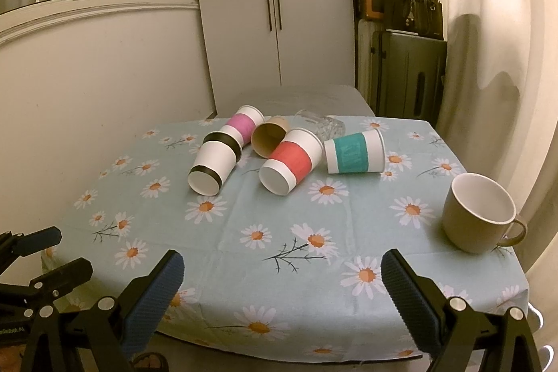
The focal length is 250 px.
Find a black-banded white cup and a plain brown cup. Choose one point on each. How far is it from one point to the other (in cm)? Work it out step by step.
Black-banded white cup: at (214, 166), depth ≈ 36.1 cm
Plain brown cup: at (270, 138), depth ≈ 45.6 cm
Difference in the image plane ≈ 9.9 cm
Depth difference = 45.6 − 36.1 = 9.5 cm
Distance = √(difference in the image plane² + depth difference²) = √(9.9² + 9.5²) = 13.7 cm
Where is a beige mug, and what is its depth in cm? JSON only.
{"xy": [480, 217], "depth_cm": 19.8}
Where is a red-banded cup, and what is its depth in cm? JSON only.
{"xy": [290, 162], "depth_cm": 34.5}
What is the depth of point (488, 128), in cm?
68.4
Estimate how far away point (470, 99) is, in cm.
72.6
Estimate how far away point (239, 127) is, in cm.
46.1
